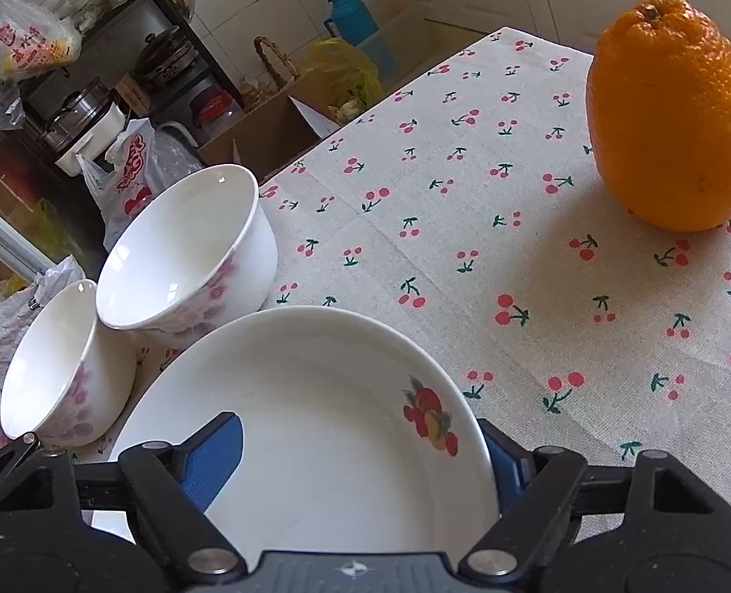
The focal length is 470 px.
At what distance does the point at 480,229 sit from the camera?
21.9 centimetres

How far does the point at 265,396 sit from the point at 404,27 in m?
1.540

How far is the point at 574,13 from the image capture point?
87.9cm

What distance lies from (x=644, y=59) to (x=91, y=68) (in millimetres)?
1688

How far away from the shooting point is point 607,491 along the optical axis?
0.077 m

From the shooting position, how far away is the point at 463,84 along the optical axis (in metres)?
0.294

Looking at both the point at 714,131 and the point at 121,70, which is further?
the point at 121,70

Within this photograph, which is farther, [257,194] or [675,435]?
[257,194]

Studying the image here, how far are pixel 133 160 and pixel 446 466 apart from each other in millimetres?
1189

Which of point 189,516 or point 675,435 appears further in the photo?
point 675,435

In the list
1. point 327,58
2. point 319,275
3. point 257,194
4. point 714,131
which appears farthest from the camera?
point 327,58

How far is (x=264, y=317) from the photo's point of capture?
6.67 inches

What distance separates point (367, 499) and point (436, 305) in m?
0.094

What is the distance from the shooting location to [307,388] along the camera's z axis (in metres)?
0.164

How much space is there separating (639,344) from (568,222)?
68 mm

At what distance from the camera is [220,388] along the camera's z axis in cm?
17.8

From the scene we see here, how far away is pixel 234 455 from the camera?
0.122m

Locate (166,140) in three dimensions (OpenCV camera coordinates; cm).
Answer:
(-50.9, -40.6, 110.0)

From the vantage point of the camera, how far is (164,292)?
0.272 m

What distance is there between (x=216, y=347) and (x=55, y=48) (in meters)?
1.178

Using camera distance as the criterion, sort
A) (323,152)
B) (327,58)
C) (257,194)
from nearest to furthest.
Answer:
(257,194) < (323,152) < (327,58)

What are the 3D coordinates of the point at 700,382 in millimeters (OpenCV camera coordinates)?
(118, 29, 134)

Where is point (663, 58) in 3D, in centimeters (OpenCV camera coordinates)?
(9.7, -7.9, 11.8)
